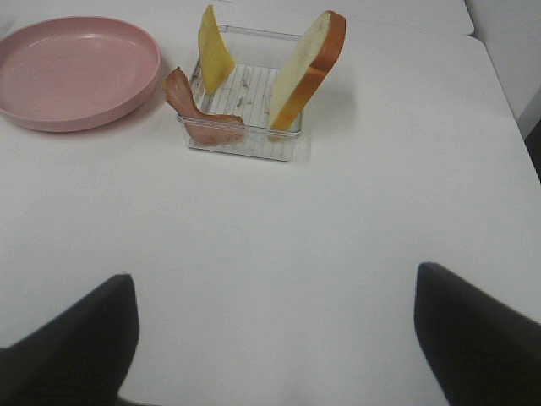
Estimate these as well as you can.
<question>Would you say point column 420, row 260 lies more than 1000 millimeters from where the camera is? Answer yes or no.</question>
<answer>no</answer>
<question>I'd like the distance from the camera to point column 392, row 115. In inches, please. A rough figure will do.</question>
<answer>21 inches</answer>
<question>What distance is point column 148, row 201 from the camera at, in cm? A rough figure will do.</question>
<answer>43 centimeters</answer>
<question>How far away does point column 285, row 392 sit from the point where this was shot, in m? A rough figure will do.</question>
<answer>0.32 meters</answer>
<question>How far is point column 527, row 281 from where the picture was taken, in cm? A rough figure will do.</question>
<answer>40 centimeters</answer>
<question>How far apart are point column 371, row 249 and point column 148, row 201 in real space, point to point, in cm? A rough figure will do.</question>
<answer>23 centimeters</answer>
